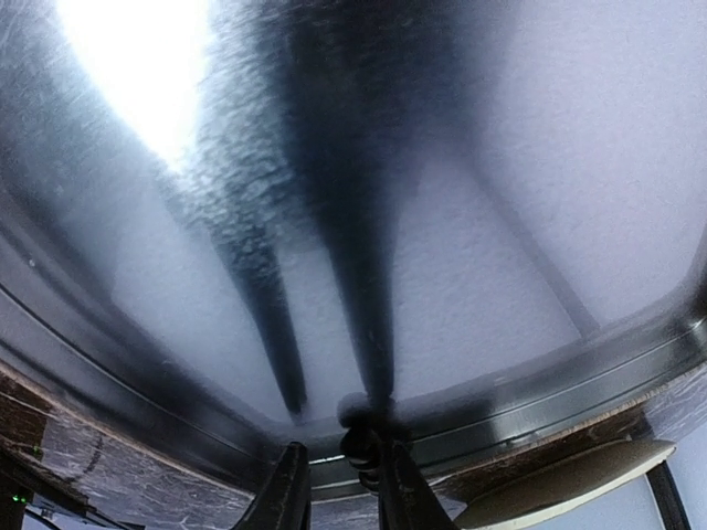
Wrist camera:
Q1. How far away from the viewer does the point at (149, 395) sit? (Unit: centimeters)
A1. ~7.8 centimeters.

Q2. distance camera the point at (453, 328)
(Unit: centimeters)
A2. ~7.0 centimeters.

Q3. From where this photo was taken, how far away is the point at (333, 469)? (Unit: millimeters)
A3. ~113 millimeters.

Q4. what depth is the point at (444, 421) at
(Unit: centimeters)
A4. ~10.4 centimeters.

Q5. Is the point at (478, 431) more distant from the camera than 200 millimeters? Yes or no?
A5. No.

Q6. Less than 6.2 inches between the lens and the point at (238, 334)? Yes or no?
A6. Yes.

